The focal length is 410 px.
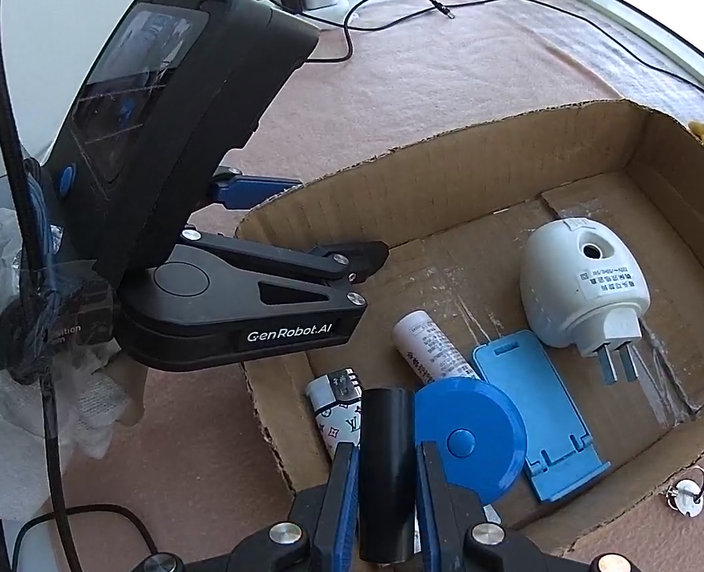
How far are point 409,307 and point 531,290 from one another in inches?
2.40

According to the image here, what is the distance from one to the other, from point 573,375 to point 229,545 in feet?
0.601

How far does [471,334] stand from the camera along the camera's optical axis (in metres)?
0.191

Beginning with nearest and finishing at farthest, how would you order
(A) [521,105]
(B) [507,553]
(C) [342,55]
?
1. (B) [507,553]
2. (A) [521,105]
3. (C) [342,55]

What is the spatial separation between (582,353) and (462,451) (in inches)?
2.62

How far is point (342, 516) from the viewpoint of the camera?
3.15 inches

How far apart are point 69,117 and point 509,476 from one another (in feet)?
0.657

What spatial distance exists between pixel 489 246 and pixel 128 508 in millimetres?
244

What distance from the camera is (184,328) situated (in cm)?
10.5

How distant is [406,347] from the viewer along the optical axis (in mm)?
175

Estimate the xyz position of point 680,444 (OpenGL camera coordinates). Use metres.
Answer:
(0.131, -0.058, -0.117)

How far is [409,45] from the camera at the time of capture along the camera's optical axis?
14.10 inches

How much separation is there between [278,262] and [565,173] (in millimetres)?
185

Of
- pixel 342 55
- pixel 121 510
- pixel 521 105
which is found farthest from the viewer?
pixel 342 55

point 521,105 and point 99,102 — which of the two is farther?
point 521,105

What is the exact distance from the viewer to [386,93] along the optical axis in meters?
0.314

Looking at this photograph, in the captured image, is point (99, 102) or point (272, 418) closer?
point (99, 102)

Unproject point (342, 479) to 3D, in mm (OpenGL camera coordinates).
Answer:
(-3, -47, -94)

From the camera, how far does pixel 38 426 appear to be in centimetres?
9.3

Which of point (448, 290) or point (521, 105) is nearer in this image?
point (448, 290)

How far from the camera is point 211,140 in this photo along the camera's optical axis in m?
0.095

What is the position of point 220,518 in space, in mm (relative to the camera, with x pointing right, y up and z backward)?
(-66, -107, -167)

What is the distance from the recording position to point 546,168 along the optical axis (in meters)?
0.218
